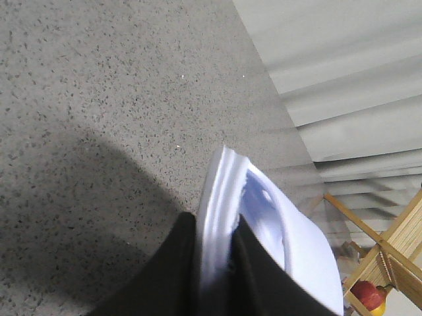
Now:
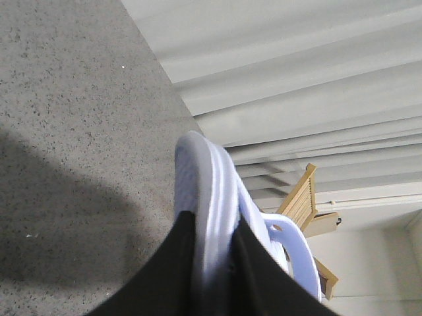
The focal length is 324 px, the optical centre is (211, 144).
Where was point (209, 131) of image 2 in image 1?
[310, 143]
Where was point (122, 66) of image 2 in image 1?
[243, 76]
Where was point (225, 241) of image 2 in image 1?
moved
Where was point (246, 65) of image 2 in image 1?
[357, 72]
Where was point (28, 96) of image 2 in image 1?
[185, 94]
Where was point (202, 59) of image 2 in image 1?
[311, 68]
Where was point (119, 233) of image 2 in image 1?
hidden
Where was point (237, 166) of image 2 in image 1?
[336, 181]
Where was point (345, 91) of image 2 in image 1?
out of view
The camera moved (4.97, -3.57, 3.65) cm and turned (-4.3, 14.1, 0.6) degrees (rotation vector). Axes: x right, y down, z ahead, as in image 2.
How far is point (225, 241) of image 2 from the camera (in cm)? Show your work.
In image 1: it moved, so can't triangulate
Depth by eye ≈ 9.4 cm
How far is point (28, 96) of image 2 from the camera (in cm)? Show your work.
In image 1: (185, 94)
Lens distortion: small
With the camera's turn undone = (185, 94) rotated by (4.3, -14.1, -0.6) degrees = (100, 66)
Shift in x = 100 − 28 = 72 px
Pixels from centre = 100 − 211 = -111 px
Depth = (focal length × move right − pixels from centre × move ahead) ÷ shift = (324 × 4.97 − (-111) × 3.65) ÷ 72 = (1610.28 − (-405.15)) ÷ 72 = 2015.43 ÷ 72 = 28.0 cm
